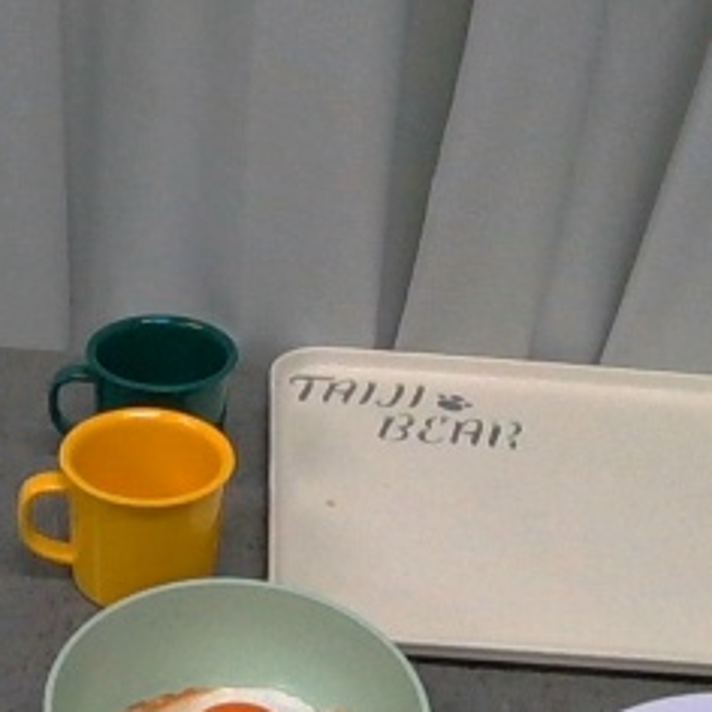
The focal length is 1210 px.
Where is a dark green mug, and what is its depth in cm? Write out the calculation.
Position in the image: (173, 360)
Edges: (56, 376), (234, 366)
Size in pixels = √((234 - 56)² + (376 - 366)²) = 178 px
Real size ≈ 9.1 cm
Distance from the camera = focal length × real size / size in pixels = 1210 × 9.1 / 178 = 61.9 cm
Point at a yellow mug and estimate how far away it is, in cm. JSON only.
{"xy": [146, 472], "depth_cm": 55.8}
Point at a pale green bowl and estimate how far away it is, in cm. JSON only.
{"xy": [191, 632], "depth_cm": 47.3}
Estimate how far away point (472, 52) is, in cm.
62.3
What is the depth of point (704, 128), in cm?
63.9
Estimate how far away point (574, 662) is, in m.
0.529
